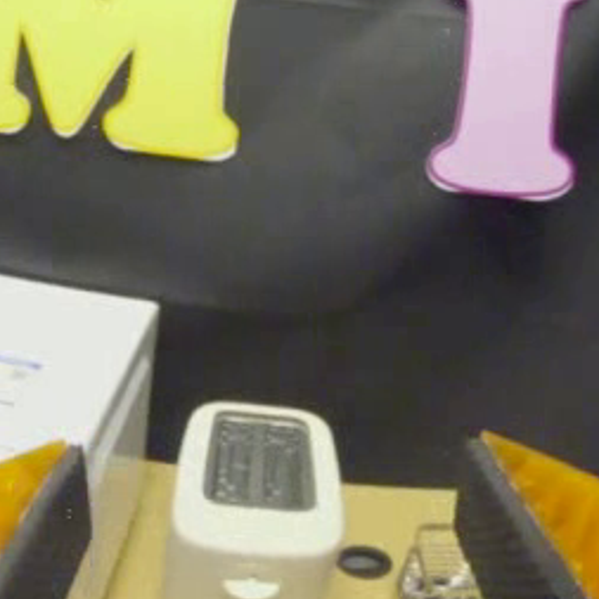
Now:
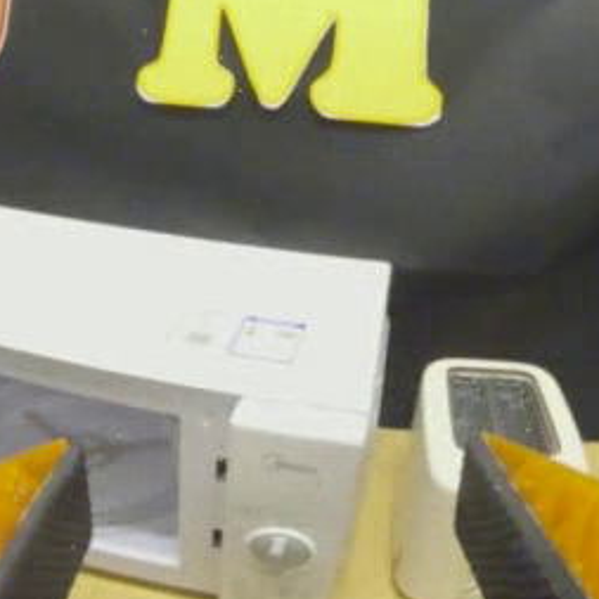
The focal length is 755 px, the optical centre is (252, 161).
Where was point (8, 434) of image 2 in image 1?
out of view
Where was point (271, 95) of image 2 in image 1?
[65, 123]
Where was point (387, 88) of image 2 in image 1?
[181, 120]
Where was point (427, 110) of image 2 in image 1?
[221, 144]
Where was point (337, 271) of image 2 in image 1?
[95, 308]
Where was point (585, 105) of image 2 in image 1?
[386, 144]
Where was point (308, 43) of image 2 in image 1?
[105, 71]
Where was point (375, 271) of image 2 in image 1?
[139, 309]
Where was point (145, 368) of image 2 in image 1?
out of view
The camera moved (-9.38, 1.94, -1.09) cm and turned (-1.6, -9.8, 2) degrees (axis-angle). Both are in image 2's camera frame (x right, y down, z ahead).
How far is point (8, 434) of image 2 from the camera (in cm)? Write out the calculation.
Same point in image 1: out of view, so can't triangulate
Depth ~ 62.3 cm
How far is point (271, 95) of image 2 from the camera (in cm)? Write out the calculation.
Same point in image 1: (65, 123)
Lens distortion: too large to triangulate
Depth ~ 88.9 cm
